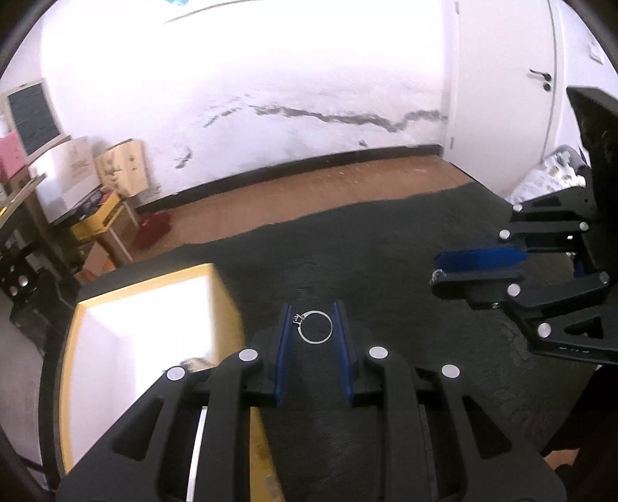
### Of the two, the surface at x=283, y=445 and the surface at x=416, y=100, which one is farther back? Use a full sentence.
Depth comparison of the surface at x=283, y=445 and the surface at x=416, y=100: the farther is the surface at x=416, y=100.

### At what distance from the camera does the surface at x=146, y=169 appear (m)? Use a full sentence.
The surface at x=146, y=169 appears at a camera distance of 1.20 meters.

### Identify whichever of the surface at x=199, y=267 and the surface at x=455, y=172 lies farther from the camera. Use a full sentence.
Between the surface at x=199, y=267 and the surface at x=455, y=172, the more distant from the lens is the surface at x=455, y=172.

